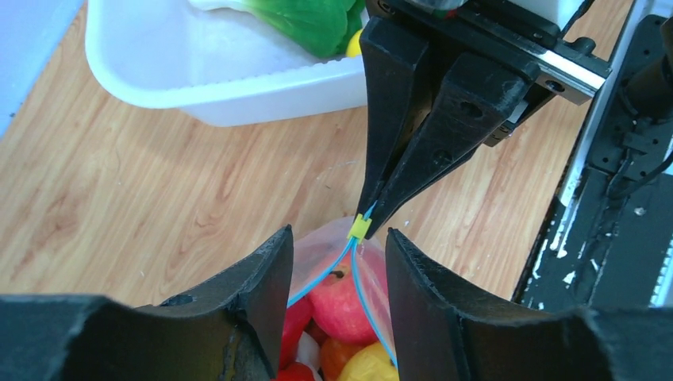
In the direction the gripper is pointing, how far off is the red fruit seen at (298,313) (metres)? 0.017 meters.
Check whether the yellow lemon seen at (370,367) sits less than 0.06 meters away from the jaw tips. No.
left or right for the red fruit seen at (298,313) Left.
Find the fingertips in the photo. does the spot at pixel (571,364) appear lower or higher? Lower.
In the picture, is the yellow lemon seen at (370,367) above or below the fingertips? Below.
